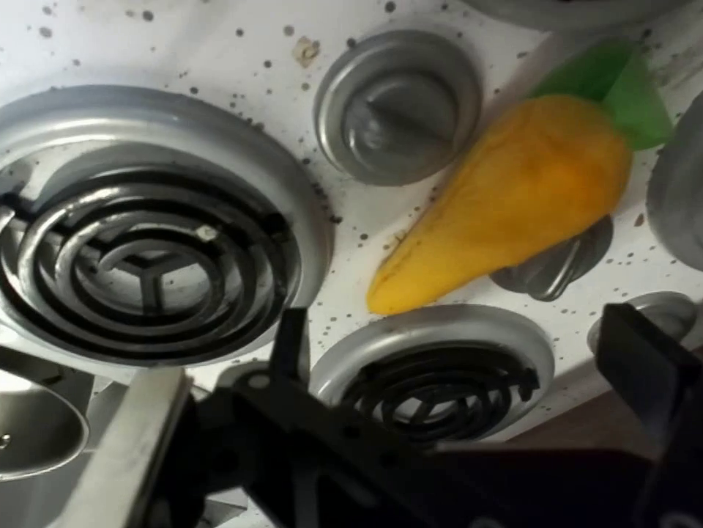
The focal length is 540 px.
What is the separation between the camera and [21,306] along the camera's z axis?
0.671 feet

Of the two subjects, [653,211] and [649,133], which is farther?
[653,211]

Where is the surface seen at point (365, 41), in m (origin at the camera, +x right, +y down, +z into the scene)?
(0.004, -0.065, 0.156)

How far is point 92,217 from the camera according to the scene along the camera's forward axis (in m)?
0.177

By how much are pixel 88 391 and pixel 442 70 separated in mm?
259

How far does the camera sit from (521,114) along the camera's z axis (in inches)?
6.08

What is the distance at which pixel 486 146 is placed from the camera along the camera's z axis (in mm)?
163

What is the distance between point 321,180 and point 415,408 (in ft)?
0.487

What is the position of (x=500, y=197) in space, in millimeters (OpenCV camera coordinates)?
(45, -20, 161)

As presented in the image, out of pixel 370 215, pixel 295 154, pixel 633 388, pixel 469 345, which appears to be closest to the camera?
pixel 633 388

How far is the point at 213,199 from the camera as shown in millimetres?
175

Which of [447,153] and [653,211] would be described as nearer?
[447,153]

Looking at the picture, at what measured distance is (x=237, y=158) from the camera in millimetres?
170

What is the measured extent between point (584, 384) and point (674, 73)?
0.658ft

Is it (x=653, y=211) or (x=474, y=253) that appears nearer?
(x=474, y=253)

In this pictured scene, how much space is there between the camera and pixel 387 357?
0.258m

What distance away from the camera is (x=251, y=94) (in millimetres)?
166

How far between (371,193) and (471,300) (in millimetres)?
83

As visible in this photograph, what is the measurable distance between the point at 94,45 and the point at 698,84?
0.618ft

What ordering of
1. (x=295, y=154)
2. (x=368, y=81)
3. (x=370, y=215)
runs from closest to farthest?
(x=368, y=81) < (x=295, y=154) < (x=370, y=215)

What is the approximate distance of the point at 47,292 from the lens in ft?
0.656

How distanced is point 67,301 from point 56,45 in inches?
3.64

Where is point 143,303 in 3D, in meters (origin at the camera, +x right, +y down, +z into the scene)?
(-0.082, 0.016, 0.213)
